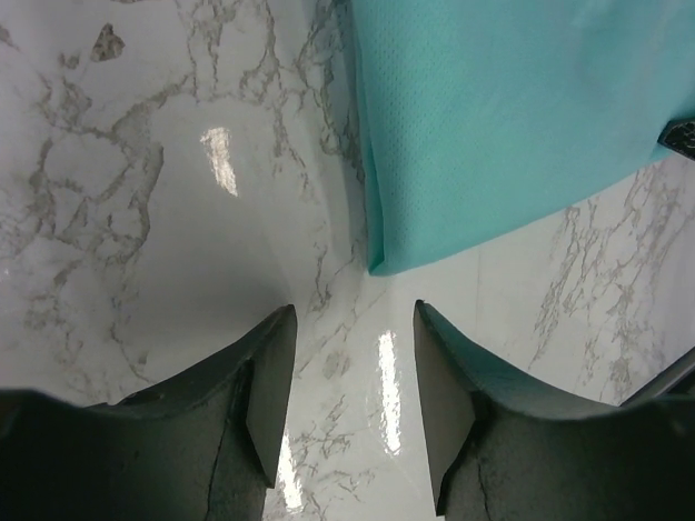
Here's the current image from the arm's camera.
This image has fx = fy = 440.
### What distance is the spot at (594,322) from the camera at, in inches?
It's about 11 inches away.

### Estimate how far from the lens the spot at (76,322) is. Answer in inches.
5 inches from the camera.

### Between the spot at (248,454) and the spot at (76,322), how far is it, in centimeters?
Around 6 centimeters.

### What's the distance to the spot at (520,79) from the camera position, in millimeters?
143 millimeters, roughly.

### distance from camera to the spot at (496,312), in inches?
Approximately 9 inches.

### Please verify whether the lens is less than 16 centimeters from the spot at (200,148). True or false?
true

